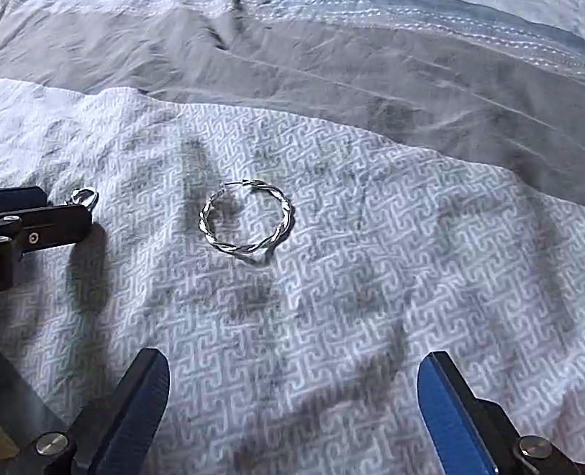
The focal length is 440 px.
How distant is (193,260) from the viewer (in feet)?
0.594

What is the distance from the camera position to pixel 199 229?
191 mm

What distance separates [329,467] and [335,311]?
0.188 feet

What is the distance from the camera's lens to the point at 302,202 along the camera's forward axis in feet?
0.639

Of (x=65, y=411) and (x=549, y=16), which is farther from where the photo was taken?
(x=549, y=16)

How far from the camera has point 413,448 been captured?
12.5 centimetres

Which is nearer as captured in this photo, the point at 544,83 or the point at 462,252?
the point at 462,252

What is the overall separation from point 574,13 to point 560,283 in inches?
14.56

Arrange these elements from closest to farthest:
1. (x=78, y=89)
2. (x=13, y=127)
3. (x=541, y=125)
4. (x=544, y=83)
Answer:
(x=541, y=125), (x=544, y=83), (x=13, y=127), (x=78, y=89)

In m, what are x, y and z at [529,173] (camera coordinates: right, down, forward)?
(0.112, -0.031, 0.188)

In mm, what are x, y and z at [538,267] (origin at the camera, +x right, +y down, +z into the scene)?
(99, 12, 159)

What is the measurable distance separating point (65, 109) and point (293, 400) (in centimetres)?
26.9

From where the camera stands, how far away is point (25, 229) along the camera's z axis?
16.2 centimetres

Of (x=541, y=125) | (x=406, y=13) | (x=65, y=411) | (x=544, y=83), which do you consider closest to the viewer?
(x=65, y=411)

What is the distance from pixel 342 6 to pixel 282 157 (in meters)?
0.222

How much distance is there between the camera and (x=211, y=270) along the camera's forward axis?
177mm

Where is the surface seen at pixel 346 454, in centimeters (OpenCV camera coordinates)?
(1.7, 6.8, 12.7)

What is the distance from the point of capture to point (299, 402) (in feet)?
0.456

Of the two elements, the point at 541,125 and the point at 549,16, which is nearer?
the point at 541,125

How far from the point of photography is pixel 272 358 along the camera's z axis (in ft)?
0.493

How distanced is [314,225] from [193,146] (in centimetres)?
8.7

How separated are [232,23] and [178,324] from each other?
0.288 metres

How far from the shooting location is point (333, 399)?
139 millimetres
